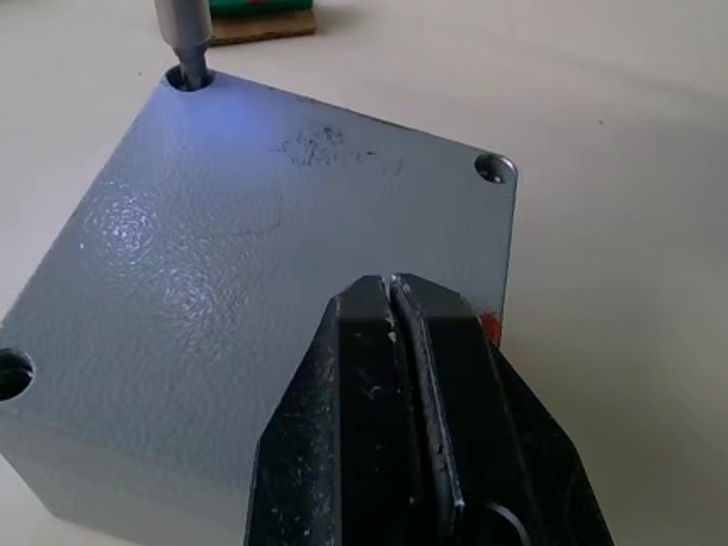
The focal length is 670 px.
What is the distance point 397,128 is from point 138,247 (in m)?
0.056

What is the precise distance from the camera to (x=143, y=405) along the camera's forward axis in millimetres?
92

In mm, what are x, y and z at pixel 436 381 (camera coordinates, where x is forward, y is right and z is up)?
(70, 7, -11)

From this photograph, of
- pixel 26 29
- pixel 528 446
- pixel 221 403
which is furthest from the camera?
pixel 26 29

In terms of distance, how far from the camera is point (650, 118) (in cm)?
24.0

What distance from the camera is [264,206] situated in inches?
4.54

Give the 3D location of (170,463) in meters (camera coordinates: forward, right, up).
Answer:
(0.089, -0.026, -0.026)

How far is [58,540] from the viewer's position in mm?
128

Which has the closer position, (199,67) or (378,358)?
(378,358)

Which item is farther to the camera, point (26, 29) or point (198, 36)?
point (26, 29)

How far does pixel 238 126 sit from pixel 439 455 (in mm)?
81

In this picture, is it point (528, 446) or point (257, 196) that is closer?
point (528, 446)

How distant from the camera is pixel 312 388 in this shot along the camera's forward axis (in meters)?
0.076

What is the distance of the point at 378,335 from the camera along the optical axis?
8.1 centimetres

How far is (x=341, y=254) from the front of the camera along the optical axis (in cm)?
11.2

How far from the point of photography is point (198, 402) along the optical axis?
9.4 centimetres

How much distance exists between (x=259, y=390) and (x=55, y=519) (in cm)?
6.5

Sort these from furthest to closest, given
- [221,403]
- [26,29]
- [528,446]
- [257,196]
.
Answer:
[26,29] → [257,196] → [221,403] → [528,446]

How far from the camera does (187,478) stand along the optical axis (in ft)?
0.295

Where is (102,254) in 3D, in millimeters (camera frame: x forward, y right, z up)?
(104, -42, 3)

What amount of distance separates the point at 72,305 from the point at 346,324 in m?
0.044

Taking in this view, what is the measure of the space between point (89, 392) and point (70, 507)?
0.133 feet

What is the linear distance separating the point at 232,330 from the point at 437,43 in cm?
17.1
